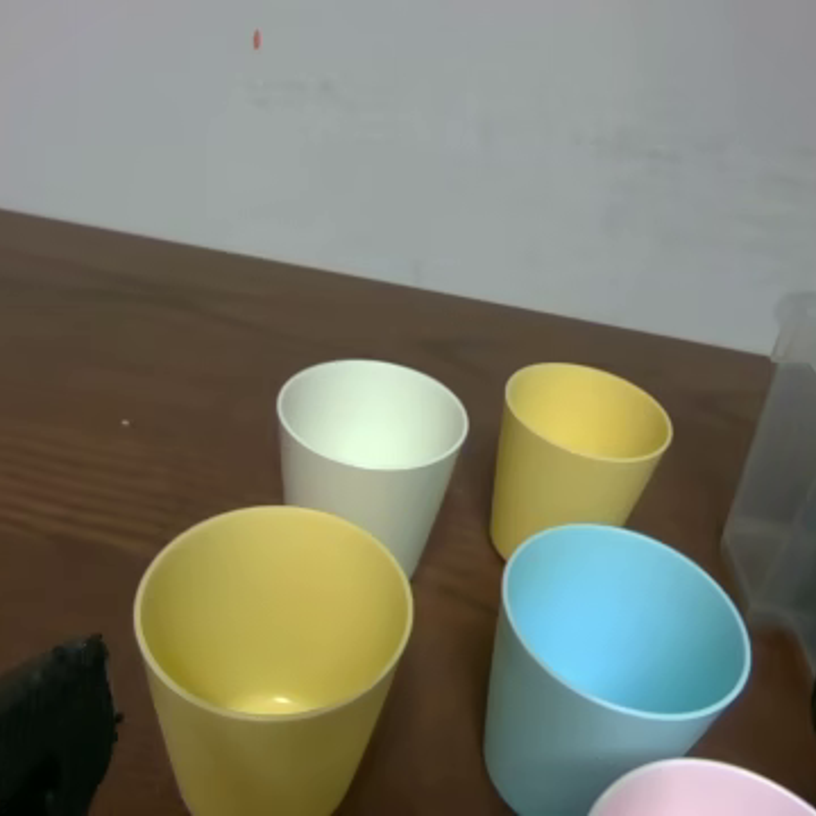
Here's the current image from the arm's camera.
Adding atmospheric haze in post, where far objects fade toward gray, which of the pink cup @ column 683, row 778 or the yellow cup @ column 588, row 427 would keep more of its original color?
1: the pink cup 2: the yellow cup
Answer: 1
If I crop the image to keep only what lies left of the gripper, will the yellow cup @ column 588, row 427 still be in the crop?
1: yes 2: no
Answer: 2
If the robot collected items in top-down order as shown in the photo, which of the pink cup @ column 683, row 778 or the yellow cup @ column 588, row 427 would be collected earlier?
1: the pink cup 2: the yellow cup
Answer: 2
